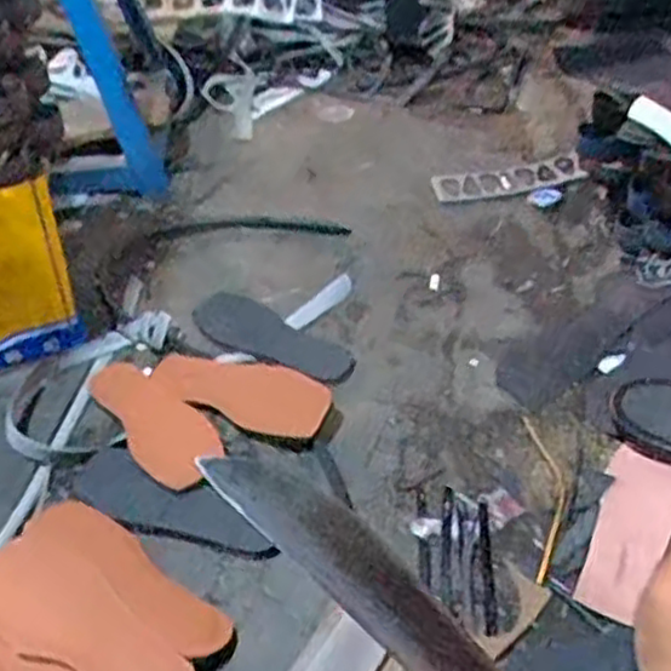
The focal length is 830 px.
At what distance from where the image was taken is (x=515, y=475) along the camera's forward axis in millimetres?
886

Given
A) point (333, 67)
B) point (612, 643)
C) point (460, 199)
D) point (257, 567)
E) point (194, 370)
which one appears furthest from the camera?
point (333, 67)

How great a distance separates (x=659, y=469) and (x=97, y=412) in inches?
25.25

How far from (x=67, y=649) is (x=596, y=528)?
505 millimetres

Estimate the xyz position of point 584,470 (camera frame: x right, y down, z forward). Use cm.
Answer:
(26.6, 14.4, 87.7)

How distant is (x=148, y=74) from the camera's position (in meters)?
1.75

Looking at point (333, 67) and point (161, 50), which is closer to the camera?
point (161, 50)

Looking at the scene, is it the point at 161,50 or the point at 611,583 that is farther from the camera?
the point at 161,50

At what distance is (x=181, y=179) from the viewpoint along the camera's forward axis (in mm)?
1506

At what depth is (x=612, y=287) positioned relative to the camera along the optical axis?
1118 mm

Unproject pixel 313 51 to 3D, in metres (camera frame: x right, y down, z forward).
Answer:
(-0.053, -0.680, 1.987)

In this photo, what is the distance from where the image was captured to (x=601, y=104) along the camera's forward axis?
104.8 cm

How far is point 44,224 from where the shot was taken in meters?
1.02

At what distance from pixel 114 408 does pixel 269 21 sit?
1.32 metres

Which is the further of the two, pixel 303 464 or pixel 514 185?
pixel 514 185

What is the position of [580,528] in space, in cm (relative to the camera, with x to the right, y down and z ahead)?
(24.4, 19.3, 81.7)

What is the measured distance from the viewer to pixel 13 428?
0.96 meters

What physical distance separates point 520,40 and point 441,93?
0.37 m

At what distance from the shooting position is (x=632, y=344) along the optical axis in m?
1.08

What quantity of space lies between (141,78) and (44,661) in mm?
1339

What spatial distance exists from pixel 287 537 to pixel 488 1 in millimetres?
1723

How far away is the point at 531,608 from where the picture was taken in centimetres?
75.3

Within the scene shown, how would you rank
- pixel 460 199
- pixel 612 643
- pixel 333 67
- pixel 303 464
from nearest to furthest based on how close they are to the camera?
pixel 612 643
pixel 303 464
pixel 460 199
pixel 333 67
